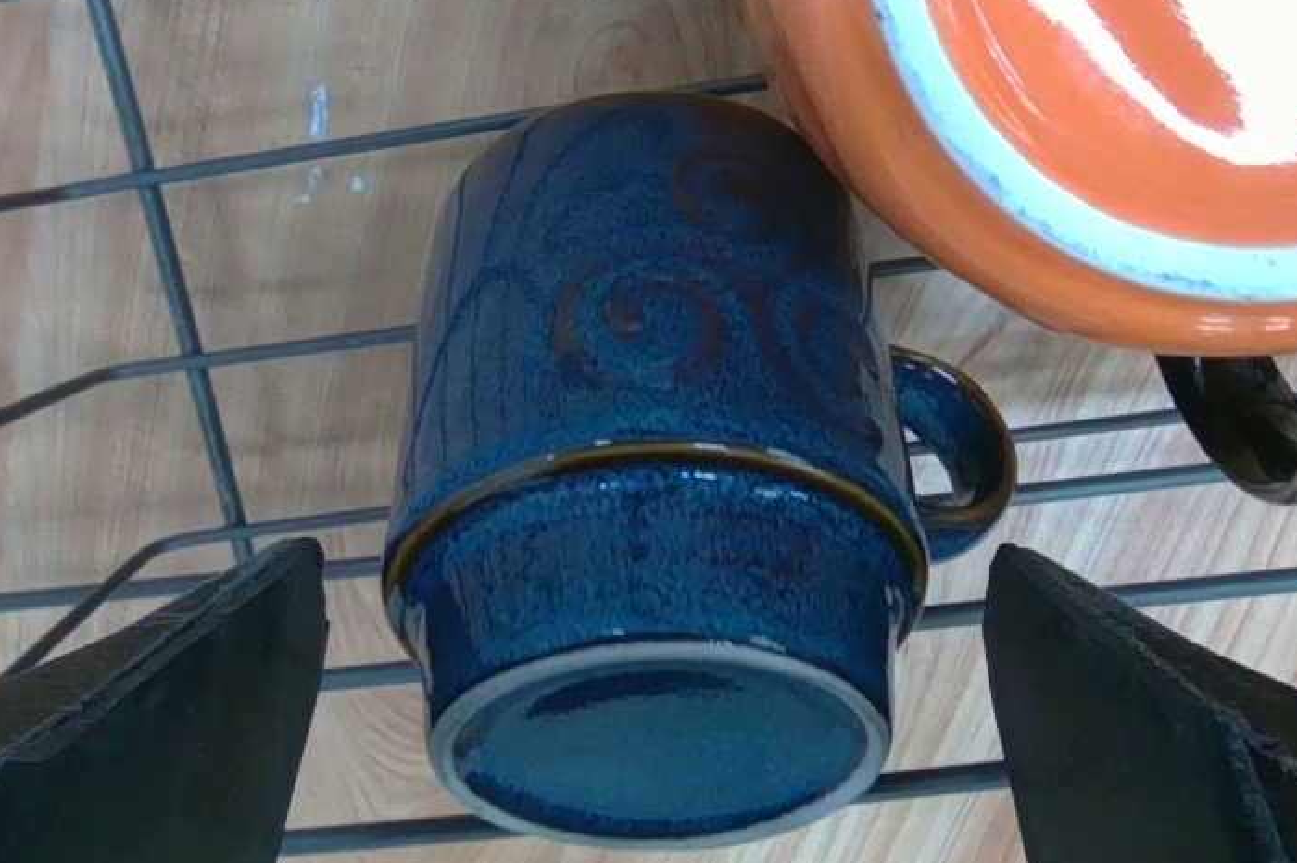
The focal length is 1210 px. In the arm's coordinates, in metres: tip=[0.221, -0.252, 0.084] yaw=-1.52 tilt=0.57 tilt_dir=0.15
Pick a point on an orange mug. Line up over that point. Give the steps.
Orange mug: pixel (1296, 2)
Spot straight below the gripper: (653, 581)
Gap right in the image ≈ 0.052 m
Gap up in the image ≈ 0.067 m
Image right, in the arm's axes = (cos(yaw), sin(yaw)) = (cos(-1.52), sin(-1.52)) = (0.051, -0.999)
Image up, in the arm's axes = (-sin(yaw), cos(yaw)) = (0.999, 0.051)
Move = gap right × image right + gap up × image up = 0.052 × (0.051, -0.999) + 0.067 × (0.999, 0.051) = (0.070, -0.049) m
New position = tip + move = (0.221, -0.252) + (0.070, -0.049) = (0.291, -0.301) m
Length of the move = √(0.070² + (-0.049)²) = 0.085 m
Lined up to begin with (within 0.02 m)? 0.085 ≥ 0.02, so no
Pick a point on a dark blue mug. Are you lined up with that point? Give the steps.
Dark blue mug: pixel (656, 447)
Spot straight below the gripper: (653, 581)
Gap right in the image ≈ 0.002 m
Gap up in the image ≈ 0.026 m
Image right, in the arm's axes = (cos(yaw), sin(yaw)) = (cos(-1.52), sin(-1.52)) = (0.051, -0.999)
Image up, in the arm's axes = (-sin(yaw), cos(yaw)) = (0.999, 0.051)
Move = gap right × image right + gap up × image up = 0.002 × (0.051, -0.999) + 0.026 × (0.999, 0.051) = (0.026, -0.001) m
New position = tip + move = (0.221, -0.252) + (0.026, -0.001) = (0.247, -0.253) m
Length of the move = √(0.026² + (-0.001)²) = 0.026 m
Lined up (within 0.02 m)? 0.026 ≥ 0.02, so no
